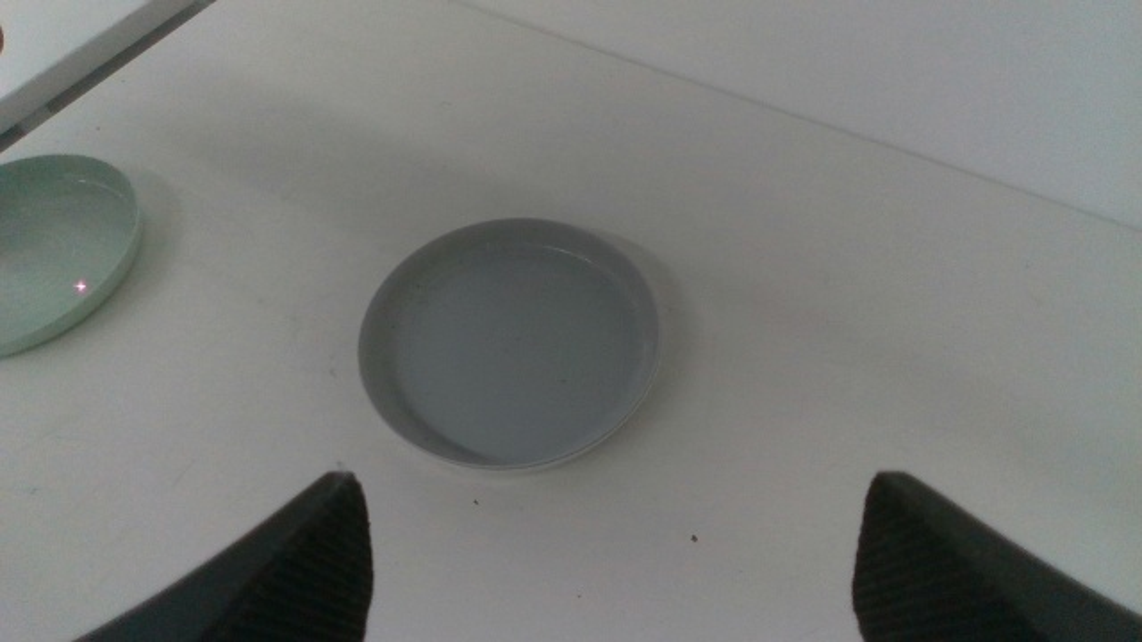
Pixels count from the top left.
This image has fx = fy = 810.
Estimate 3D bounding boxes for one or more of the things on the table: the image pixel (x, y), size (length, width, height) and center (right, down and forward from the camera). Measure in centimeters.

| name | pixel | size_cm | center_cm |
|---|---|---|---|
| gray plate | [502, 343] | [18.0, 17.3, 1.8] | [-3.7, 0.9, 50.9] |

